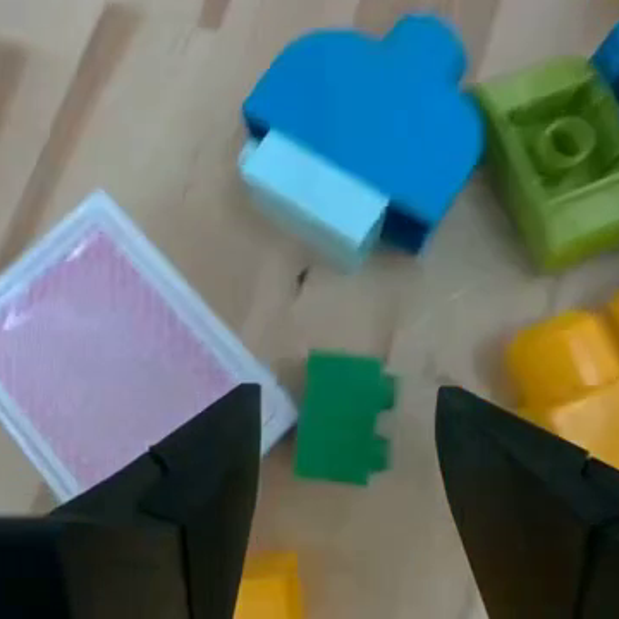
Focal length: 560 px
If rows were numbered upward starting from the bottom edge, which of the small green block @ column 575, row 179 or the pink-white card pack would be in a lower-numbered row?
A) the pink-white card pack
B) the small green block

A)

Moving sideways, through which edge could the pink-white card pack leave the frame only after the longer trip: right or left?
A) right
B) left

A)

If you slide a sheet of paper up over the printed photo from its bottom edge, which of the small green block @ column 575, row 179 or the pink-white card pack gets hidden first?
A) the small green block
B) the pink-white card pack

B)

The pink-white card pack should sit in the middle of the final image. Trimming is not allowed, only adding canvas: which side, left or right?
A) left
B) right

A)

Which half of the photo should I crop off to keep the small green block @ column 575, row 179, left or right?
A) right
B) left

B)

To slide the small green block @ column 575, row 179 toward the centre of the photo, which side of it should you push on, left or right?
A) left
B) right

B)

